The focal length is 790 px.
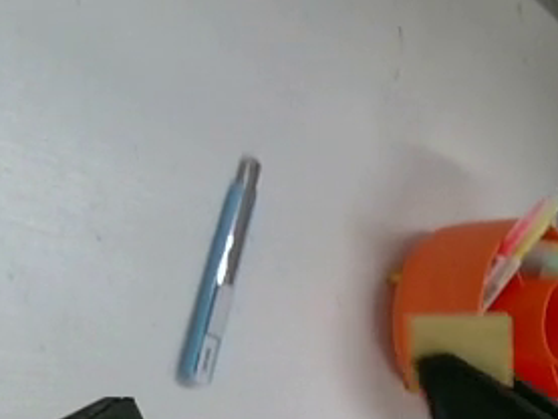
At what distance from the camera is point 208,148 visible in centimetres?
48.7

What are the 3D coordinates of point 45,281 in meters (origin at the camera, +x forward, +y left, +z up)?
(0.416, 0.115, -0.037)

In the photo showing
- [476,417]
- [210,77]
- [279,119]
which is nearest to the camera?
[476,417]

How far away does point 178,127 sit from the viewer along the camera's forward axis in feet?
1.557

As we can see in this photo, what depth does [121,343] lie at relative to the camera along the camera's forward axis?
17.32 inches

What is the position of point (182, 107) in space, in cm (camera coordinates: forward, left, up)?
(47.8, 5.3, 5.6)

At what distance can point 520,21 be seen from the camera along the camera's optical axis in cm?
72.4

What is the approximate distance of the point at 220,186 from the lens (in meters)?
0.490

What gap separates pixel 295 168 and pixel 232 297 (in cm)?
10.2

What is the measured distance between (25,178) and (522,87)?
474 mm

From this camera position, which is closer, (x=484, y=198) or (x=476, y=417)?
(x=476, y=417)

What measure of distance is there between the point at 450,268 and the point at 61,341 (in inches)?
10.09

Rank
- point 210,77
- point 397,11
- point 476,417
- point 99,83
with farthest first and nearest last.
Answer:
point 397,11 > point 210,77 > point 99,83 > point 476,417

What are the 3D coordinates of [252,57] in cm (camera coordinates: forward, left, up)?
(51.4, 1.4, 9.2)

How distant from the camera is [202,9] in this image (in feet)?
1.613

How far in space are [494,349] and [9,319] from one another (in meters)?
0.253

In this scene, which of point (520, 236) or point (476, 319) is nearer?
point (476, 319)

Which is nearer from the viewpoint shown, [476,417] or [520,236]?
[476,417]

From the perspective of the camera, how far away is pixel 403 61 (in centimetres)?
61.0

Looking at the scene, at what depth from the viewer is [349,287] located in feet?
1.829

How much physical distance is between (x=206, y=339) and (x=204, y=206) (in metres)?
0.078

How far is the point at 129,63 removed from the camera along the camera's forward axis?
45.7cm

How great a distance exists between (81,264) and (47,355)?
49 millimetres
